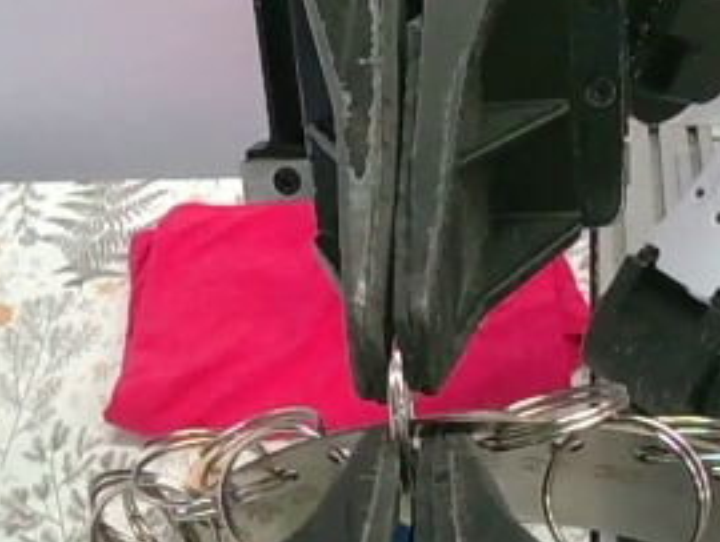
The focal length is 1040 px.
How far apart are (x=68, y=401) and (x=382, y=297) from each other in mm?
617

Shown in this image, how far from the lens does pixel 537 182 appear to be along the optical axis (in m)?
0.194

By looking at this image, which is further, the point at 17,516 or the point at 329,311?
the point at 329,311

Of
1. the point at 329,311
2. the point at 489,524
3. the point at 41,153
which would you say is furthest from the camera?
the point at 41,153

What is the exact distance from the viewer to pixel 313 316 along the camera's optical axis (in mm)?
716

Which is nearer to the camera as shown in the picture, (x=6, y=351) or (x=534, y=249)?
(x=534, y=249)

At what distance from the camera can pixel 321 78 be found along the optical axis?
7.43 inches

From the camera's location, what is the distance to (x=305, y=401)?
67.2 cm

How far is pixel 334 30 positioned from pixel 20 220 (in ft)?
2.483

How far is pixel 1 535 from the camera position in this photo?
2.110 feet

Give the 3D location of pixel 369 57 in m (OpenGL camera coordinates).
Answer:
(0.002, 0.031, -0.152)

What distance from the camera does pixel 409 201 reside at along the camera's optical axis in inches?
5.47

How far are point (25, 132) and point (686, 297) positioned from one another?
2.074 feet

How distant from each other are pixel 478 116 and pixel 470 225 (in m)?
0.020

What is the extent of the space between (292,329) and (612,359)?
0.840 ft

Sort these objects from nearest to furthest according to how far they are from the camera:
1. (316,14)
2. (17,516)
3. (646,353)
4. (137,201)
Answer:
(316,14)
(646,353)
(17,516)
(137,201)

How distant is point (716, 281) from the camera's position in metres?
0.490

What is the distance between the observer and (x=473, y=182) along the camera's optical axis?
0.167 meters

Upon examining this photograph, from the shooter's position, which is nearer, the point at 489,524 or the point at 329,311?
the point at 489,524

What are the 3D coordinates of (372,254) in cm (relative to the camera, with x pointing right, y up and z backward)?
(0.2, 0.2, -13.6)

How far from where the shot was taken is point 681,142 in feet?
2.585

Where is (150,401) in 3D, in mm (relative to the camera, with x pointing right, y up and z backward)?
(-134, -85, -675)

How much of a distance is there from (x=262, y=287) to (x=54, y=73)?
0.933 feet
